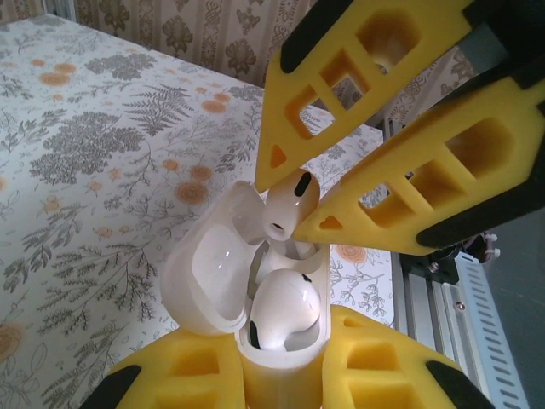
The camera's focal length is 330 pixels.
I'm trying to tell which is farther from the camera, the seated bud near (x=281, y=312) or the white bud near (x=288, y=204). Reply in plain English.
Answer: The white bud is the more distant one.
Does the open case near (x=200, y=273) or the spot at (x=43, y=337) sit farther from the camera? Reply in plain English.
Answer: The spot at (x=43, y=337) is further.
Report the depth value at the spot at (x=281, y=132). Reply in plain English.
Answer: Close to 8.4 centimetres.
